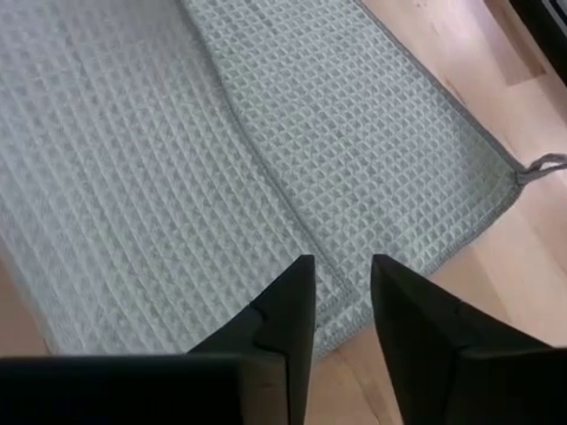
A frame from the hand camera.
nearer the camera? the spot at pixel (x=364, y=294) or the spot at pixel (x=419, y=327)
the spot at pixel (x=419, y=327)
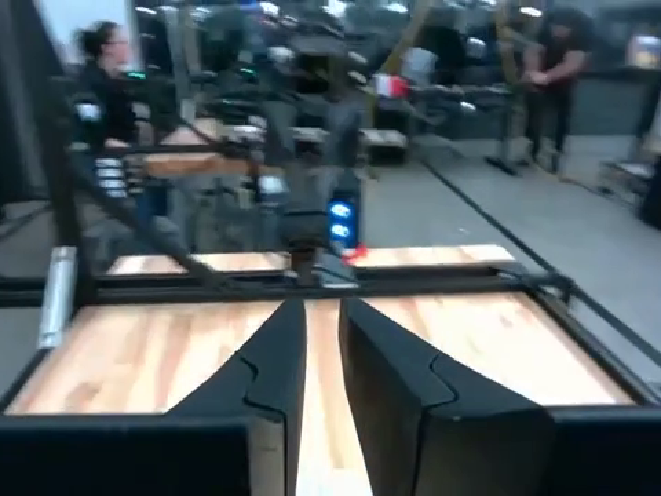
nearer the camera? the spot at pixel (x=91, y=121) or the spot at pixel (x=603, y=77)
the spot at pixel (x=91, y=121)
